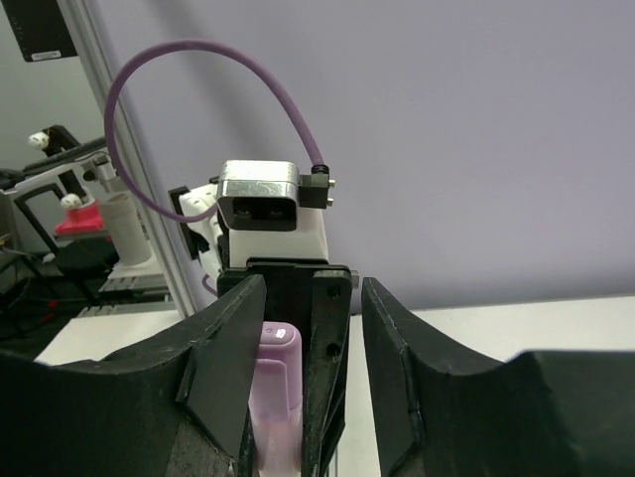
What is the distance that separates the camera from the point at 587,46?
581 mm

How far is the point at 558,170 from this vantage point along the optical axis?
67.8cm

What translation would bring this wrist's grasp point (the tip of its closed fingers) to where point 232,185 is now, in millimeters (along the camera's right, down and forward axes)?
(-43, -45, 53)

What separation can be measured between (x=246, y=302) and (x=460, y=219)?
66.8 cm

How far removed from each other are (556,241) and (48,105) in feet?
7.729

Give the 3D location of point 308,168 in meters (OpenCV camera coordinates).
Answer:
(-0.032, -0.117, 0.681)

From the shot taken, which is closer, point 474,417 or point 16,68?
point 474,417

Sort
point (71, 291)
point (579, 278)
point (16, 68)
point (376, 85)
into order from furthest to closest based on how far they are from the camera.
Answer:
point (71, 291) > point (16, 68) > point (579, 278) > point (376, 85)

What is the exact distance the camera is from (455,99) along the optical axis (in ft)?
2.046

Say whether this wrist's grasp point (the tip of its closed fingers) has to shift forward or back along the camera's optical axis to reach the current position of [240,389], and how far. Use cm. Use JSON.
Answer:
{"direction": "back", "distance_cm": 3.7}

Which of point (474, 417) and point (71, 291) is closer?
point (474, 417)

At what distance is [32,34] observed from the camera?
27.62 inches

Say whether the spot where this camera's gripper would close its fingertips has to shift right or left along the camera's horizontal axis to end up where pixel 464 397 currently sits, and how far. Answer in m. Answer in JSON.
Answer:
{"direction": "right", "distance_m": 0.022}

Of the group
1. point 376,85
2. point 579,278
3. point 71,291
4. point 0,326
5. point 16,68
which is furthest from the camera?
point 71,291

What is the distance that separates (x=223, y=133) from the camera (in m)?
0.662

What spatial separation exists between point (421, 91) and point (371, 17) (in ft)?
0.442

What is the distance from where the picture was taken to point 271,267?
22.7 centimetres

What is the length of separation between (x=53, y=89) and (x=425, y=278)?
2129 mm

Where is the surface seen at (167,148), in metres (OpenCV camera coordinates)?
(-0.278, -0.152, 0.678)

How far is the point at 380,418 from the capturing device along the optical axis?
3.80 inches

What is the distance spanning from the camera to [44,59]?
72.4 cm

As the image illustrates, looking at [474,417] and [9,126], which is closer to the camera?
[474,417]

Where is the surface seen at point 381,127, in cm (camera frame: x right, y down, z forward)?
(9.2, -18.0, 65.0)

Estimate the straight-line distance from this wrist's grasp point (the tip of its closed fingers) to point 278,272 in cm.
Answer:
8.0

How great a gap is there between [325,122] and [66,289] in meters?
2.569

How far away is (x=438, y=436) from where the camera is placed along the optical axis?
2.23 inches

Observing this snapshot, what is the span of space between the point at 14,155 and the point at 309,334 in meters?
2.608
